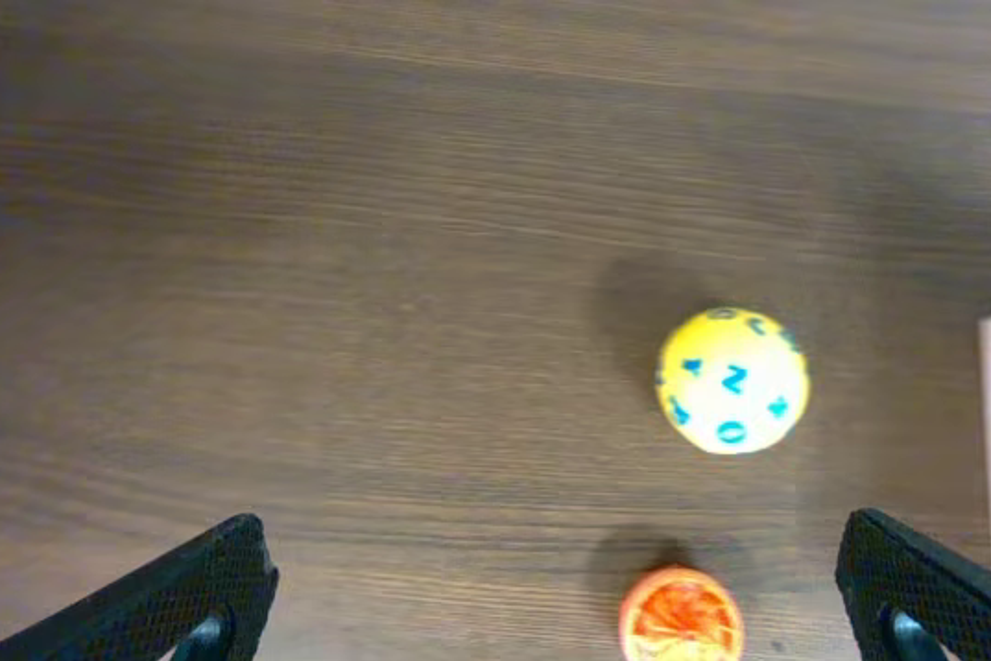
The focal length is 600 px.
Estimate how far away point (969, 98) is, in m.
0.356
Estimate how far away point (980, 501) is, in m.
0.301
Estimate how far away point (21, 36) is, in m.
0.348
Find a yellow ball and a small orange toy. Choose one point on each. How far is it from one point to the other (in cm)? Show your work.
Yellow ball: pixel (733, 379), depth ~ 24.7 cm
Small orange toy: pixel (680, 612), depth ~ 26.0 cm
Gap across the image ~ 10.4 cm
Depth gap = 26.0 - 24.7 = 1.3 cm
Distance = sqrt(gap across the image**2 + depth gap**2) = sqrt(10.4**2 + 1.3**2) = 10.5 cm
